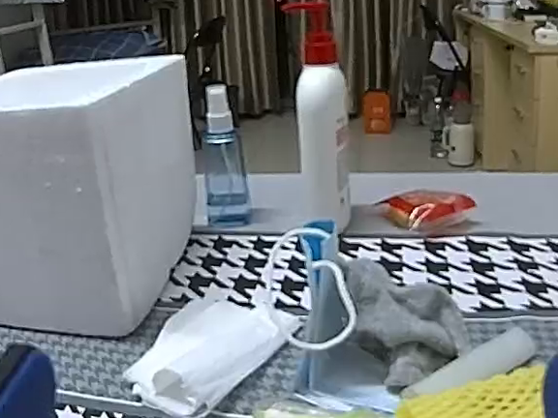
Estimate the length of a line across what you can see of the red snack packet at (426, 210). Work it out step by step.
Actual size ≈ 7.5 cm
Edge pixels: (385, 210), (469, 210)
Size in pixels = 469 - 385 = 84 px
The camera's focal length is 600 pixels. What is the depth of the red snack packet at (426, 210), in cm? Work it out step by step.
Distance = focal length * actual size / size in pixels = 600 * 7.5 / 84 = 53.6 cm
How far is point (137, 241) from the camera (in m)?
0.39
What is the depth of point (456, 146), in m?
2.89
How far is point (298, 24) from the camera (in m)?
3.89
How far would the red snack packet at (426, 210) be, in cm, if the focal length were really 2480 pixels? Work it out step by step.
Distance = focal length * actual size / size in pixels = 2480 * 7.5 / 84 = 221.4 cm
